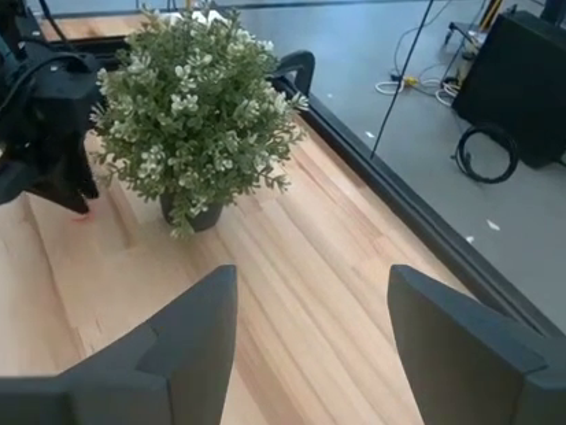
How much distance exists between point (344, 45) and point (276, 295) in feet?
9.544

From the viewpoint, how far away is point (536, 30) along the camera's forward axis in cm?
218.1

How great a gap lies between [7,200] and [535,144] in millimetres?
2587

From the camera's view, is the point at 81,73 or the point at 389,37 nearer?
the point at 81,73

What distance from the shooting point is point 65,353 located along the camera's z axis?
1.210 ft

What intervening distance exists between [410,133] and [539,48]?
2.380 feet

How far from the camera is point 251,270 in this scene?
466 mm

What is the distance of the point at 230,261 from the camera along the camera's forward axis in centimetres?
46.9

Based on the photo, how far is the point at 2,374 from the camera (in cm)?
34.7

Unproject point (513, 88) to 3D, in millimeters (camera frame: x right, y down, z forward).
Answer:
(1215, -655, 2337)

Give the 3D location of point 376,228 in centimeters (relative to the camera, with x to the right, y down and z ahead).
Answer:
(11.4, 1.9, 54.7)

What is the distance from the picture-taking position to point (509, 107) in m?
2.393

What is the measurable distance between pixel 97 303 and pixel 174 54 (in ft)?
0.761

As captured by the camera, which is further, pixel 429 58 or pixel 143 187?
pixel 429 58

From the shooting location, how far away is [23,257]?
1.388 feet

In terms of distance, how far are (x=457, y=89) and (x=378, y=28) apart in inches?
36.72

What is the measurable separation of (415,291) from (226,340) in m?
0.039

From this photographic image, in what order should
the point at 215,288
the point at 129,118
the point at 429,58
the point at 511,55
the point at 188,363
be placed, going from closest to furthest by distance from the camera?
the point at 188,363
the point at 215,288
the point at 129,118
the point at 511,55
the point at 429,58

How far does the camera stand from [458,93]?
2.605m

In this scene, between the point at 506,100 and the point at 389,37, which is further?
the point at 389,37

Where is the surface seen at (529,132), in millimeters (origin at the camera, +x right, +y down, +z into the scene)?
(1315, -428, 2367)

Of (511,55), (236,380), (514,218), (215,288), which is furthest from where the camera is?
(511,55)

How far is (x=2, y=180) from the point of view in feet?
1.073
